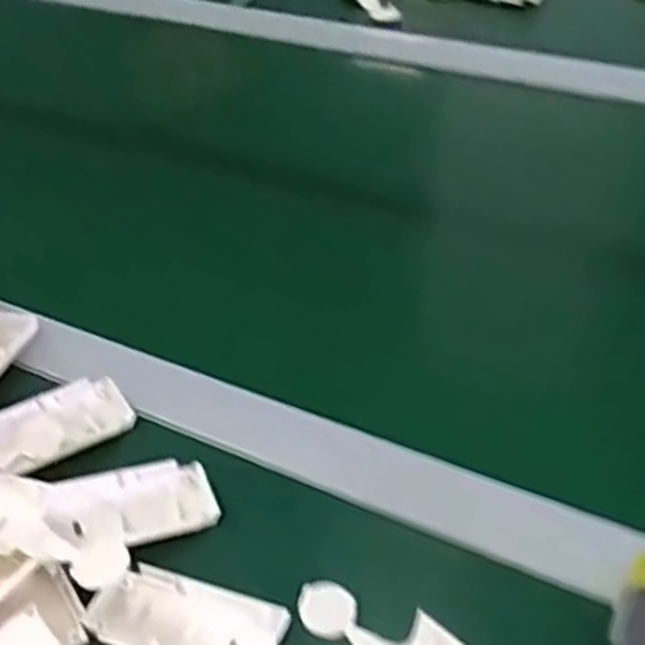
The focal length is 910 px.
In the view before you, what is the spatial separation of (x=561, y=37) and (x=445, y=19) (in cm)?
10.7

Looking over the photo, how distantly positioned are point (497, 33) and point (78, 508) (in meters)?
0.626

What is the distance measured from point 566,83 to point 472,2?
269 mm

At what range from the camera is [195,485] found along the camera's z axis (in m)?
0.450

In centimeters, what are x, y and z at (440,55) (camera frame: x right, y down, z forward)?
(8.3, -19.0, 66.8)

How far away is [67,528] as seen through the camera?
42.4cm

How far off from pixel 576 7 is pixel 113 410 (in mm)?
602

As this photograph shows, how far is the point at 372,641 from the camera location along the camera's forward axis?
387 mm

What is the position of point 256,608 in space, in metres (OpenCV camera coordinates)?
(-0.029, 0.126, 0.394)

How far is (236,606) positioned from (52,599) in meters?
0.085

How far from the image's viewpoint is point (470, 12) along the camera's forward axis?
881 millimetres

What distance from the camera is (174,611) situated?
1.316 ft

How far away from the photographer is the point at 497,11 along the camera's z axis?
87.4 centimetres

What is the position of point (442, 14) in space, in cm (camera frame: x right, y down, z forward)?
(11.2, -28.9, 88.5)

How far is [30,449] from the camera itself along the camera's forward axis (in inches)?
18.41

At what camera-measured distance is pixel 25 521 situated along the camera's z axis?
39.5cm

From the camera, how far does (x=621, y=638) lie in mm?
372

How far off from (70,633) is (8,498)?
0.067 meters
